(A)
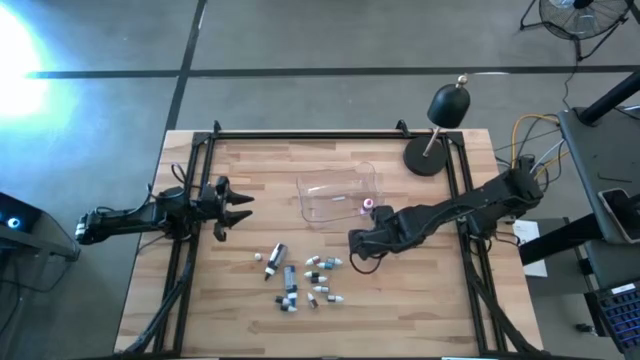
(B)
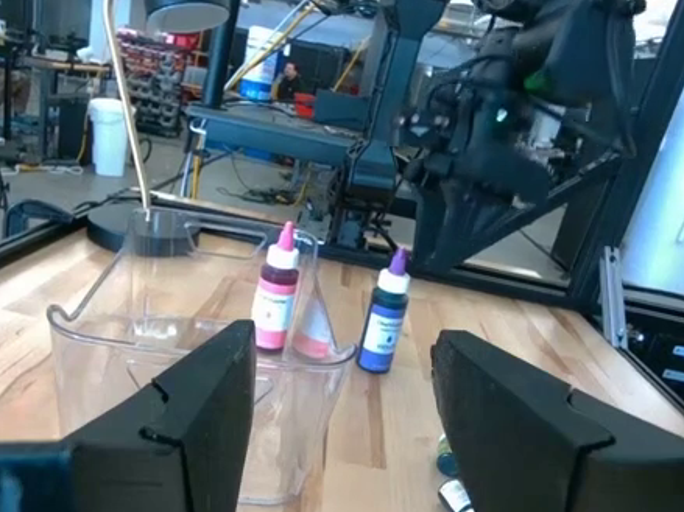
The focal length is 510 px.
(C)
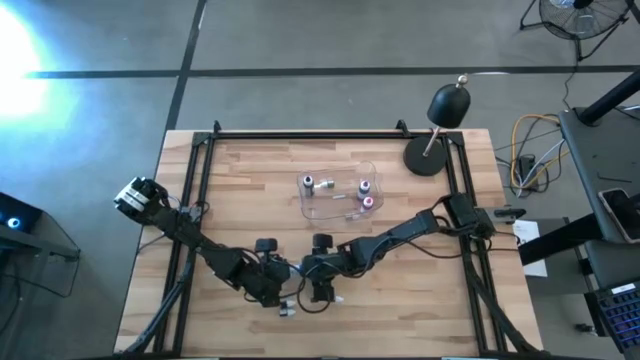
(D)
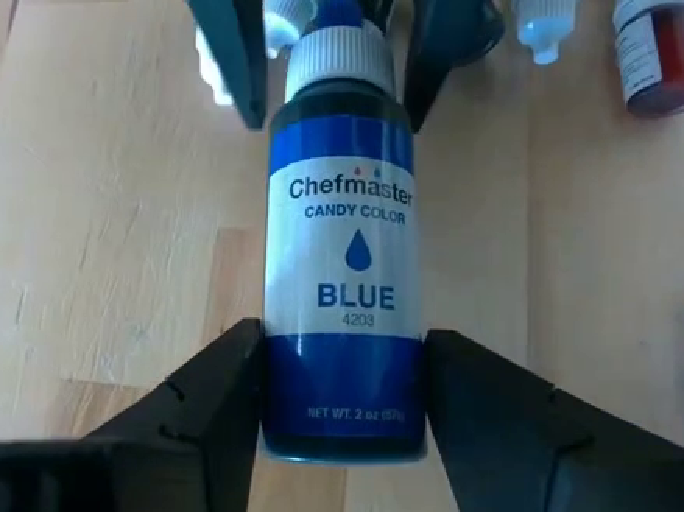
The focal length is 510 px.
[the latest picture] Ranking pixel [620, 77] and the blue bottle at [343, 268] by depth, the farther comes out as pixel [620, 77].
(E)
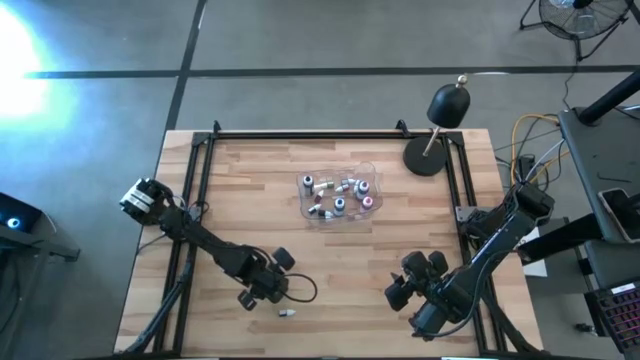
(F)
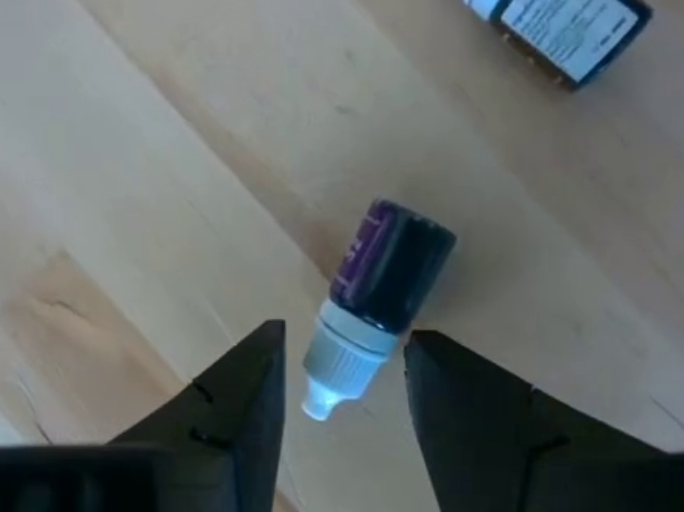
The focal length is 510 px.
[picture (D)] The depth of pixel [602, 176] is 16.0cm.
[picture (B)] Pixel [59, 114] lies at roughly 339.6cm from the camera.
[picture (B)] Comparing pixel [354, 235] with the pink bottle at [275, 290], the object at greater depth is pixel [354, 235].
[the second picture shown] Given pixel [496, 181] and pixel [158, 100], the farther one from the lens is pixel [158, 100].
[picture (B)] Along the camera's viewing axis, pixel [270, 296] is 43.3cm out.
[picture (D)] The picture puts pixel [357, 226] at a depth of 10.0cm.
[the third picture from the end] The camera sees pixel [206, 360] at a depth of 8.1cm.
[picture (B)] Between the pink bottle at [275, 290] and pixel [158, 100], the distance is 368.0cm.
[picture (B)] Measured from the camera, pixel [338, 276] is 68.9cm away.
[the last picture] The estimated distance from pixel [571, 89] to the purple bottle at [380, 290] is 6.9cm.
